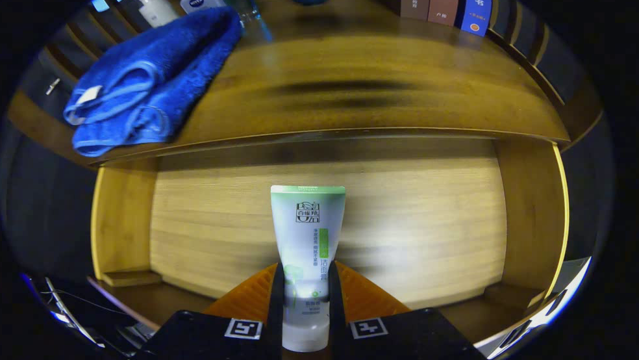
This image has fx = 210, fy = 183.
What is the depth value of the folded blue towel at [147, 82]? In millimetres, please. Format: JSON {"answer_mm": 95}
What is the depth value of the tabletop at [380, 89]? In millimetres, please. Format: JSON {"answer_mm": 122}
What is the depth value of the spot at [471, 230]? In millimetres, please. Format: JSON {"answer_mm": 198}
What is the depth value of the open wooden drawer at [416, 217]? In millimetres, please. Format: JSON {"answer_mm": 211}
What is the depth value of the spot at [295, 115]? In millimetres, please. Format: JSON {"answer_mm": 121}
